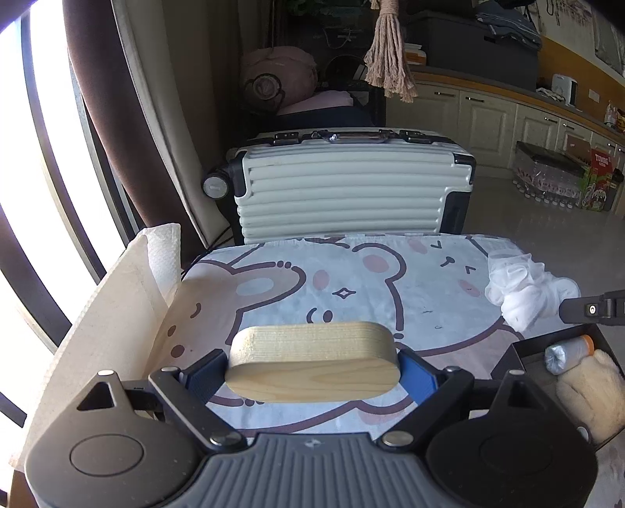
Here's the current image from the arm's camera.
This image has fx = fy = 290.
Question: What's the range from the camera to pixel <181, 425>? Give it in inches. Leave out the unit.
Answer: 2.6

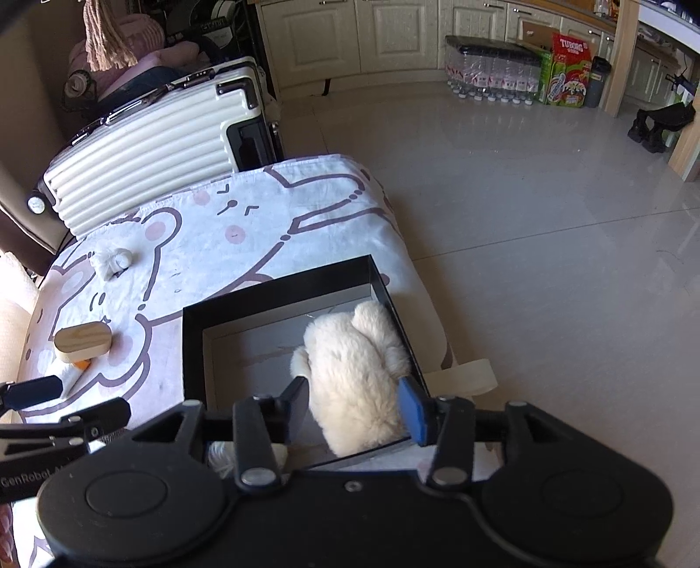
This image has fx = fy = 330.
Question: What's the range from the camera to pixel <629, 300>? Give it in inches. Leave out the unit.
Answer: 20.8

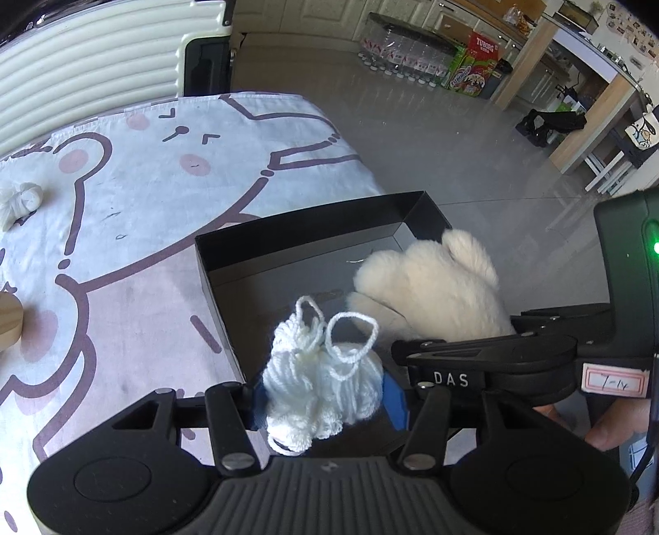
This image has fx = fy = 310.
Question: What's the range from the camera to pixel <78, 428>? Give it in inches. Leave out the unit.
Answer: 6.1

